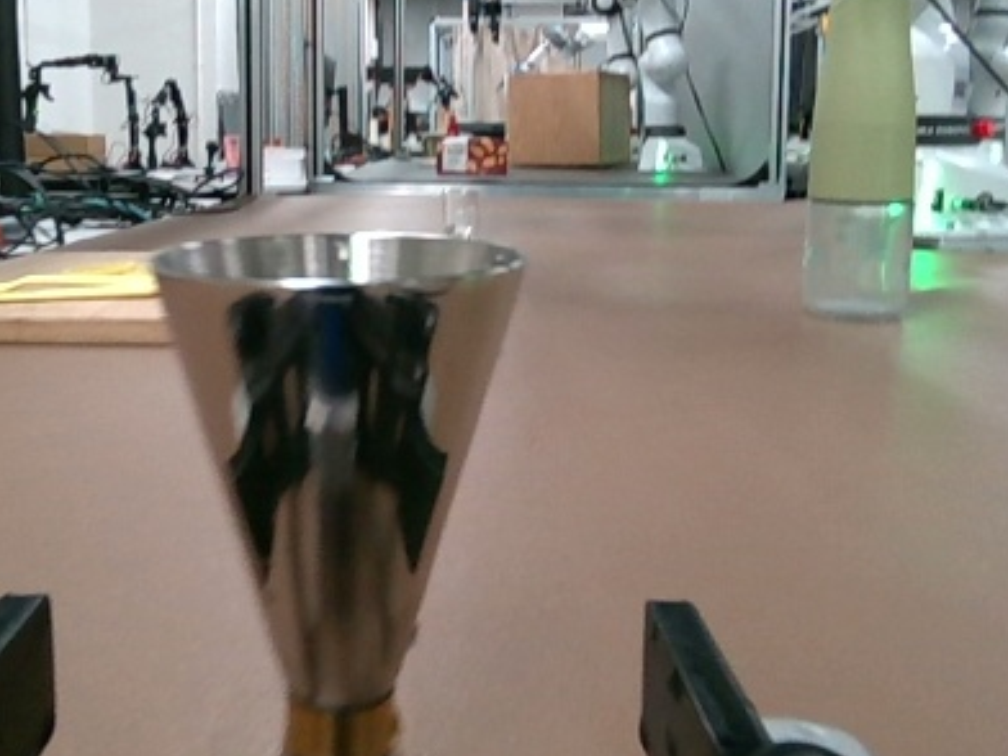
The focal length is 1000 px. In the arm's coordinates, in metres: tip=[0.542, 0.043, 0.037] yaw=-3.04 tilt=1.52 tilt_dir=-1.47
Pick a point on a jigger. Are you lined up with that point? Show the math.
Jigger: at (340, 351)
Going straight down, the gripper lands at: (356, 740)
Offset right in the picture: about 0.001 m
Offset up in the picture: about -0.024 m (measured parallel to the ground, though from here the point appears above the landing spot)
Picture right, in the arm's axes = (cos(yaw), sin(yaw)) = (cos(-3.04), sin(-3.04)) = (-0.995, -0.101)
Picture up, in the arm's axes = (-sin(yaw), cos(yaw)) = (0.101, -0.995)
Move = offset right * picture right + offset up * picture up = 0.001 * (-0.995, -0.101) + (-0.024) * (0.101, -0.995) = (-0.003, 0.024) m
New position = tip + move = (0.542, 0.043) + (-0.003, 0.024) = (0.539, 0.067) m
Distance to move = sqrt((-0.003)^2 + 0.024^2) = 0.024 m
Lined up (within 0.02 m)? 0.024 >= 0.02, so no
